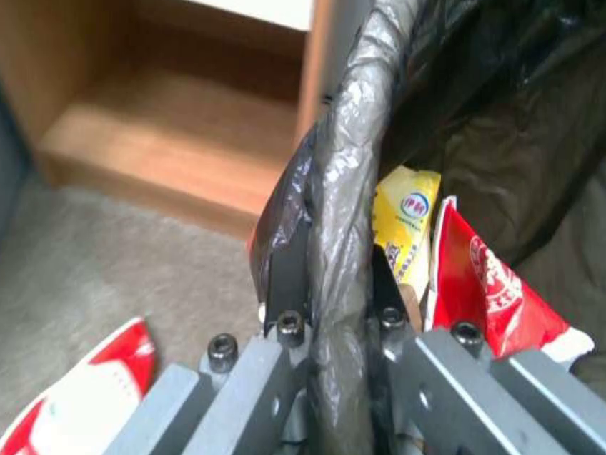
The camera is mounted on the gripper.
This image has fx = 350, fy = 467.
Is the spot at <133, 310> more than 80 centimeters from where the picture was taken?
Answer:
No.
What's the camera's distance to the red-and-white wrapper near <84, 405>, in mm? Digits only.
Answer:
295
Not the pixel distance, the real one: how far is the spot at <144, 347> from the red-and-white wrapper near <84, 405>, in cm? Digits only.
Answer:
8.4
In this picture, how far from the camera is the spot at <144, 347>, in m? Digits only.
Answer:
0.375
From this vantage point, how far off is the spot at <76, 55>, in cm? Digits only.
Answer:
44.7
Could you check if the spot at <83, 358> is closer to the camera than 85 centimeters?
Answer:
Yes.
